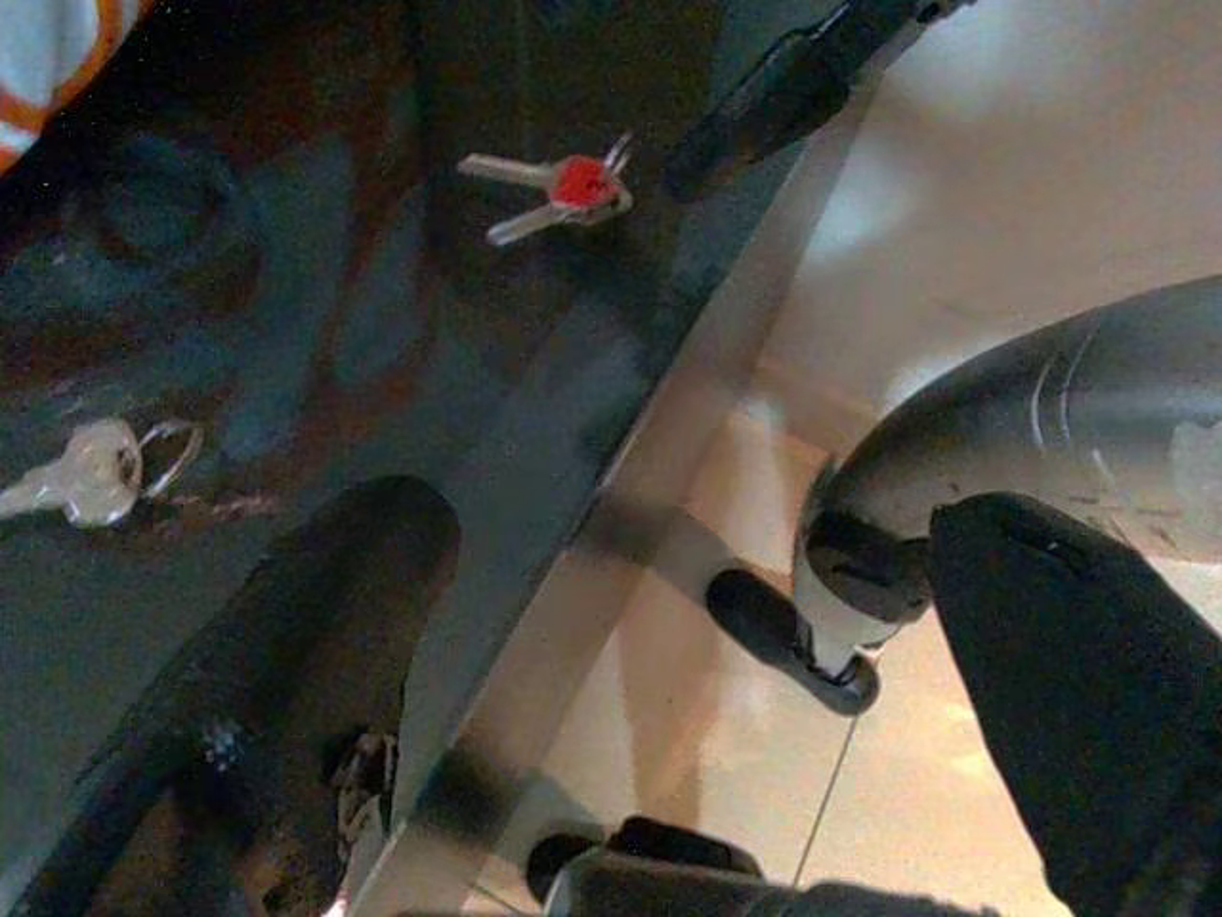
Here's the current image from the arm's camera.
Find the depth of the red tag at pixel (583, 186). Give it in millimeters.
It's about 264 mm away.
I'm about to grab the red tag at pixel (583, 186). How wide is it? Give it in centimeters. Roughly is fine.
Something like 2 cm.
